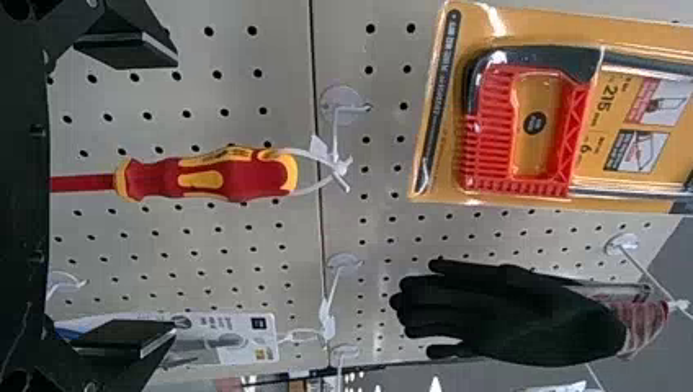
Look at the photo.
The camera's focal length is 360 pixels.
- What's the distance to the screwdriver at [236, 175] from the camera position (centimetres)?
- roughly 19.6 cm
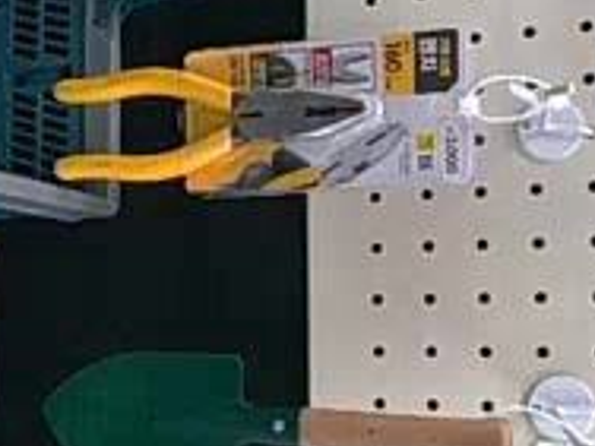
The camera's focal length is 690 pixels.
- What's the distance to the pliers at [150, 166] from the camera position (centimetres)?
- roughly 32.2 cm
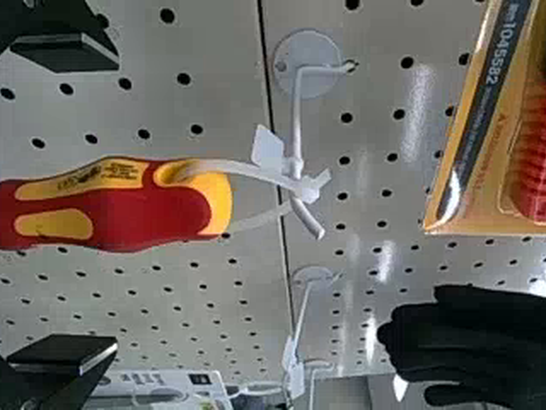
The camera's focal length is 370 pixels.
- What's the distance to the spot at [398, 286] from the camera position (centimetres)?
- roughly 31.7 cm
